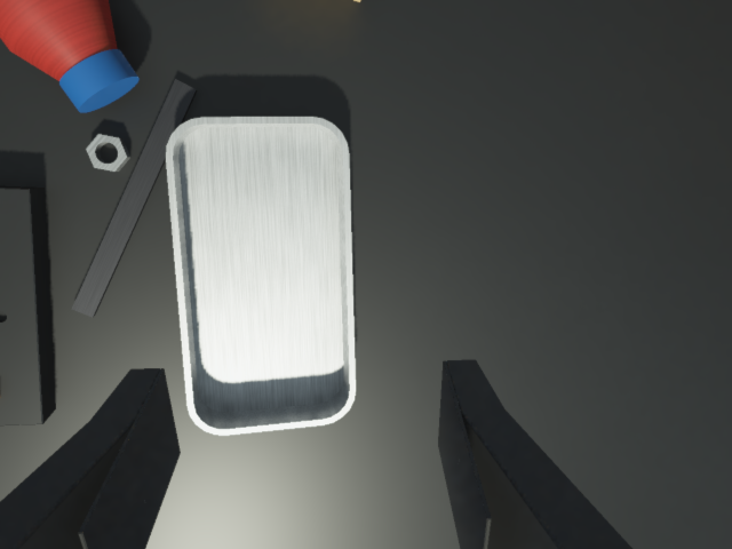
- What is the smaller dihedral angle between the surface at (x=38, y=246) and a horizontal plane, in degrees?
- 89 deg
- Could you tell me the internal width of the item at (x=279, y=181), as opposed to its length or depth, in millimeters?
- 80 mm
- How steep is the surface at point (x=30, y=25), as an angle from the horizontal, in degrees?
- 31 deg
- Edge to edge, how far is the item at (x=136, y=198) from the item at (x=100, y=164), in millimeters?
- 5 mm
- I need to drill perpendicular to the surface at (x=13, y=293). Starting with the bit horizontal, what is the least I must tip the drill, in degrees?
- 90 deg
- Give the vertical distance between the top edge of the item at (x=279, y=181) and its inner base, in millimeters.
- 21 mm
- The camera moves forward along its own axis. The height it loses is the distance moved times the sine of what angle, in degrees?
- 75 deg
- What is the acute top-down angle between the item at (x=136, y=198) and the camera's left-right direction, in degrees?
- 63 deg
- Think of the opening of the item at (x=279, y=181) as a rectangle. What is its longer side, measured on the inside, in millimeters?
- 152 mm
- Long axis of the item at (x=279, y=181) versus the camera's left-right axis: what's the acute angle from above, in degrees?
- 89 deg
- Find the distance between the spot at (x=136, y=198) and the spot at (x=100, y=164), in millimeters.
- 22 mm
